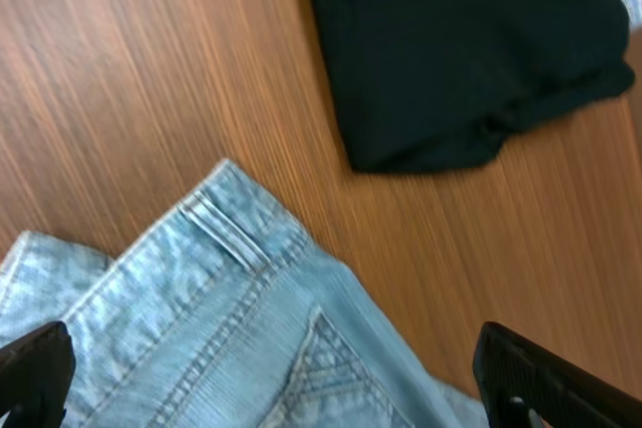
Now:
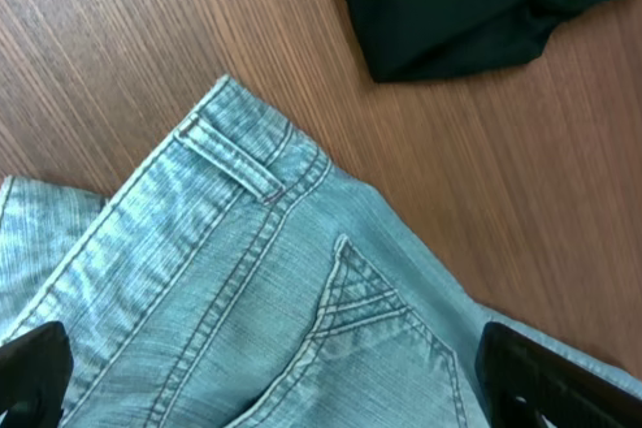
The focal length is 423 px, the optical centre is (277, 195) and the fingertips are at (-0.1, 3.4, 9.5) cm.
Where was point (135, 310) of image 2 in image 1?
[126, 362]
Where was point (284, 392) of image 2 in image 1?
out of view
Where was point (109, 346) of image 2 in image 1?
[98, 395]
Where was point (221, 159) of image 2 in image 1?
[217, 232]
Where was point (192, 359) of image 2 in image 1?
[170, 414]
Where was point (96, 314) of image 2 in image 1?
[91, 363]
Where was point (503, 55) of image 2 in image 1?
[462, 160]
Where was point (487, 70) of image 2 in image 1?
[450, 169]
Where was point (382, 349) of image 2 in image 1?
[347, 418]
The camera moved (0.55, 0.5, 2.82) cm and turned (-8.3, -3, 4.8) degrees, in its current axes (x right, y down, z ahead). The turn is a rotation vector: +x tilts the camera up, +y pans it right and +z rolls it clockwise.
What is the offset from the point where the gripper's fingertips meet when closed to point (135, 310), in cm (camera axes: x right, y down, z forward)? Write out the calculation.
Same point in image 1: (126, 362)
Lens distortion: small
Without the rotation = (126, 362) rotated by (8.3, 3, -4.8) degrees = (168, 303)
Shift in x = 168 - 135 = 33 px
Pixels from centre = 168 - 277 = -109 px
Depth = (focal length × move right - pixels from centre × move ahead) / shift = (423 × 0.55 - (-109) × 2.82) / 33 = (232.65 - (-307.38)) / 33 = 540.03 / 33 = 16.4 cm
Right of the camera = (x - centre x) × depth / focal length = (135 - 277) × 16.4 / 423 = -5.5 cm
Down from the camera = (y - centre y) × depth / focal length = (310 - 195) × 16.4 / 423 = 4.5 cm
Offset = (right, down, depth) - fingertips = (-5.5, 4.5, 16.4) - (-0.1, 3.4, 9.5) = (-5.4, 1.1, 6.9) cm
Between the fingers? no
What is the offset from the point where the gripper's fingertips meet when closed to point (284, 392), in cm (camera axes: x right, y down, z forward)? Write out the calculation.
Same point in image 1: out of view, so can't triangulate
Depth ≈ 21.2 cm
Right of the camera = (x - centre x) × depth / focal length = (284 - 277) × 21.2 / 423 = 0.4 cm
Down from the camera = (y - centre y) × depth / focal length = (392 - 195) × 21.2 / 423 = 9.9 cm
Offset = (right, down, depth) - fingertips = (0.4, 9.9, 21.2) - (-0.1, 3.4, 9.5) = (0.5, 6.5, 11.7) cm
Between the fingers? no
